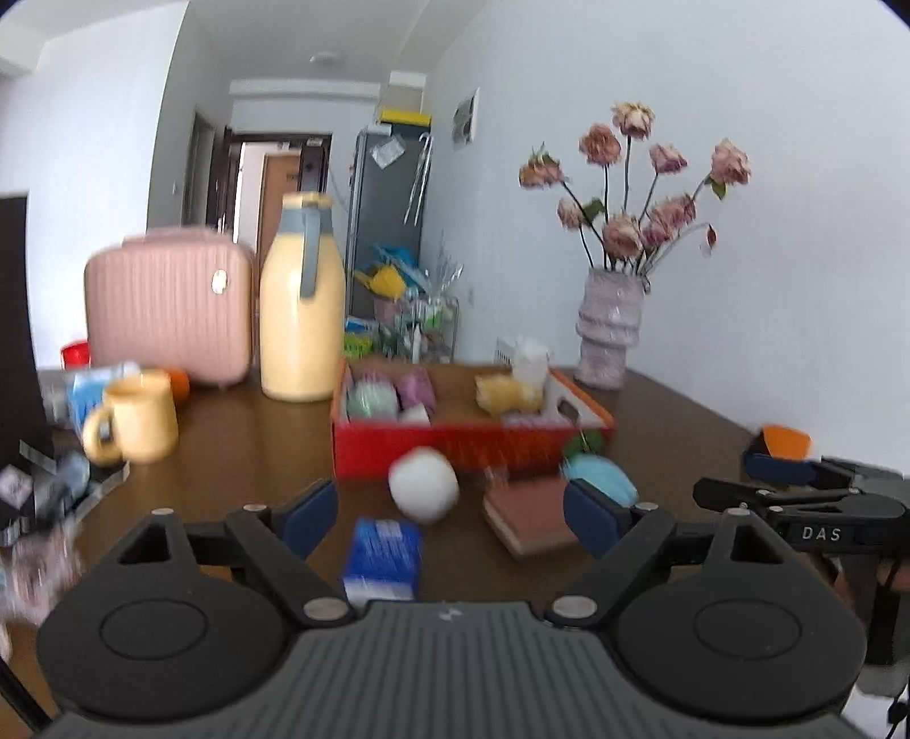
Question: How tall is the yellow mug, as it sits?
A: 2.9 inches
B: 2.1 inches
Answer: A

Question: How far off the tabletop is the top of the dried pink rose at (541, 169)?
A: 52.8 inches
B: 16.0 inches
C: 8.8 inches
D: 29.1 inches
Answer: B

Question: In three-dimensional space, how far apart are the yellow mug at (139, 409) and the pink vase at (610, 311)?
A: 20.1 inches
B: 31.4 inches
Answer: B

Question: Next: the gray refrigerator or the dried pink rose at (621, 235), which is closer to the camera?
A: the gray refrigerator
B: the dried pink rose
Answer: B

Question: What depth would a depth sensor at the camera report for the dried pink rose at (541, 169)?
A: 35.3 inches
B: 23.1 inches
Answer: B

